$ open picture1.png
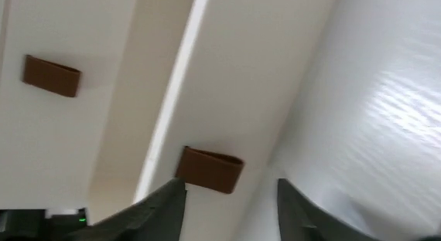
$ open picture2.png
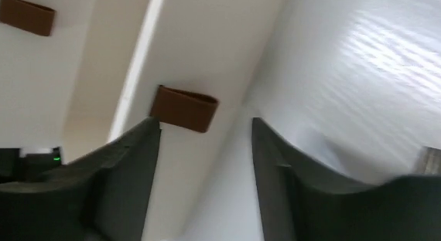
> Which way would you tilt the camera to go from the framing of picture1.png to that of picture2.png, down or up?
Down
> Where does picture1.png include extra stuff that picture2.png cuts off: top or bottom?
Top
